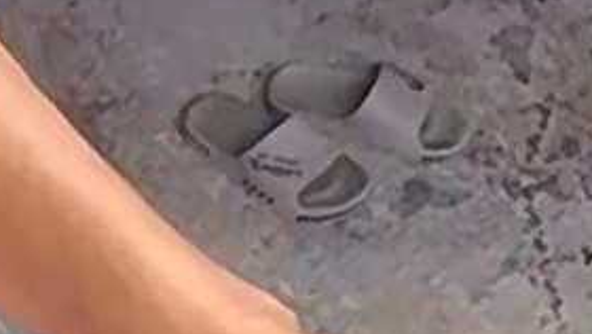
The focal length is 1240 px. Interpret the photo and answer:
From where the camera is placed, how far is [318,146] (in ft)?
4.940

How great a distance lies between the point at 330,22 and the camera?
166.9 centimetres

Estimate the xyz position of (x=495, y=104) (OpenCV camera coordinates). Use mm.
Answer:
(250, -78, 1553)

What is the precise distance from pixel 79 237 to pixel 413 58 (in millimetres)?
1290

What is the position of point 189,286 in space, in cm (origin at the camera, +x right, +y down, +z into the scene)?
(-2.9, 3.2, 33.5)

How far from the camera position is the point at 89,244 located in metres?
0.345

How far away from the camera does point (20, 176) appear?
14.19 inches

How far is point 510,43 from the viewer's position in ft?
5.300

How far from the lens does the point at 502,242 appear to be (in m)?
1.424

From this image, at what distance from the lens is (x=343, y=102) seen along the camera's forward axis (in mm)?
1533

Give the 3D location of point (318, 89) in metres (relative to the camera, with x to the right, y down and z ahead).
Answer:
(0.028, -0.095, 1.542)

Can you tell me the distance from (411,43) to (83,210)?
1.302m

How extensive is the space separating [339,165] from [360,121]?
0.060 meters

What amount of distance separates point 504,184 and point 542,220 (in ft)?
0.212

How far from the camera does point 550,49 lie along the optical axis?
160.7 centimetres

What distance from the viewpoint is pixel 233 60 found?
170.4 cm

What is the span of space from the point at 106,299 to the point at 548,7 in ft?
4.487

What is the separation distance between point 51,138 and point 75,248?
0.044 m
